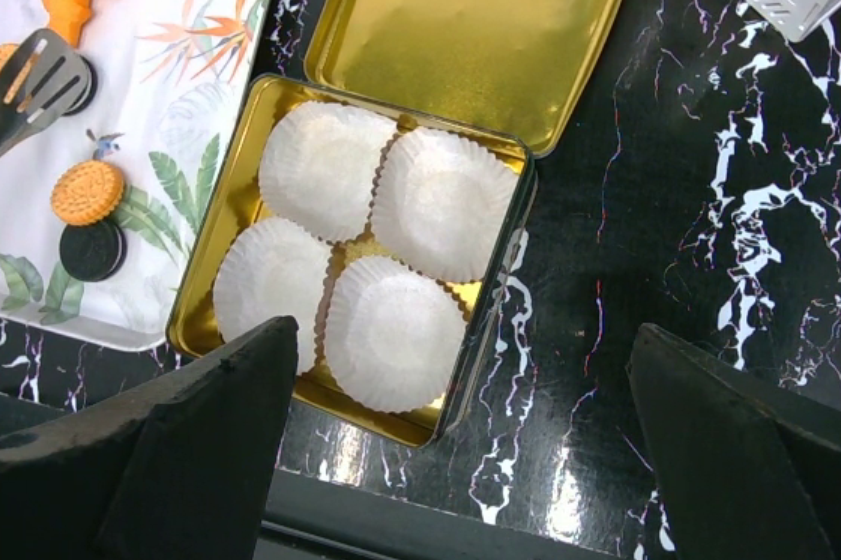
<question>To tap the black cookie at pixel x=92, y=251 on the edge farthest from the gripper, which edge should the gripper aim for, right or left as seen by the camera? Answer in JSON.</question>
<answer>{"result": "left"}</answer>
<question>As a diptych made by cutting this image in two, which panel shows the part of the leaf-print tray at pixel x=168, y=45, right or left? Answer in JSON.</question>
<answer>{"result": "left"}</answer>
